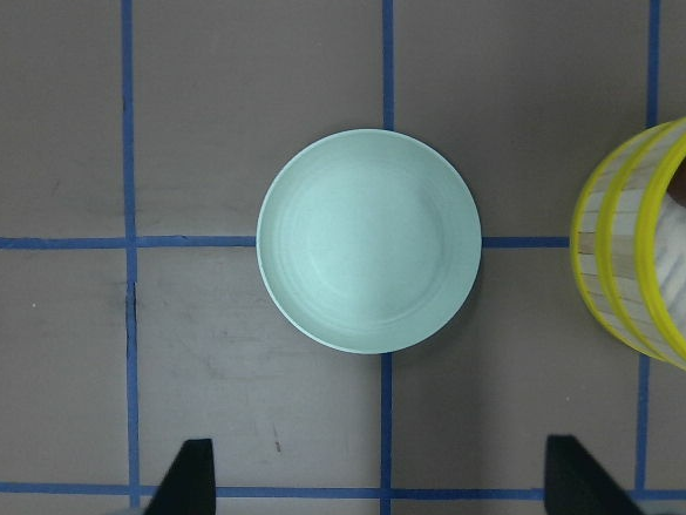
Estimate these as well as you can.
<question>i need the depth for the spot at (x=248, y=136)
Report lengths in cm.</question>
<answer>50.5 cm, roughly.</answer>
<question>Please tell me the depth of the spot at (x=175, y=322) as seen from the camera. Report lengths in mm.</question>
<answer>The spot at (x=175, y=322) sits about 515 mm away.</answer>
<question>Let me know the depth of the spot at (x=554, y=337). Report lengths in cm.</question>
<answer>I'd say 51.4 cm.</answer>
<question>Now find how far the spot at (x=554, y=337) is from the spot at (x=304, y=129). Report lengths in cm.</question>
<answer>About 30.5 cm apart.</answer>
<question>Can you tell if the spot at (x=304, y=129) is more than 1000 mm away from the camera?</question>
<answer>No.</answer>
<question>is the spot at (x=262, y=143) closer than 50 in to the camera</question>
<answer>Yes.</answer>
